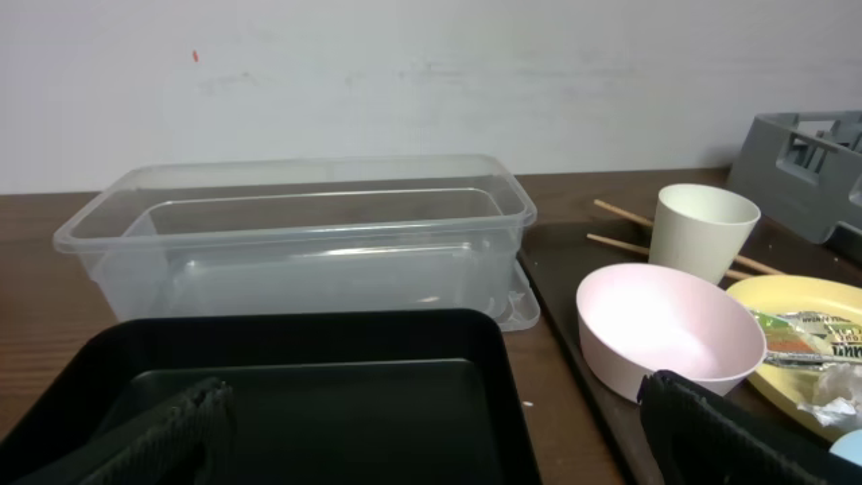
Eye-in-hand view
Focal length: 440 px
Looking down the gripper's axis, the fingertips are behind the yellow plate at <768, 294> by 249 mm.
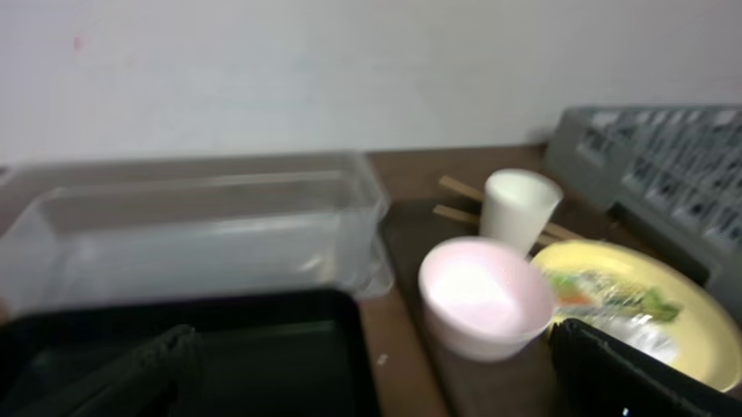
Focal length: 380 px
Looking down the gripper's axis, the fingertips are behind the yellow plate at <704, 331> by 199 mm.
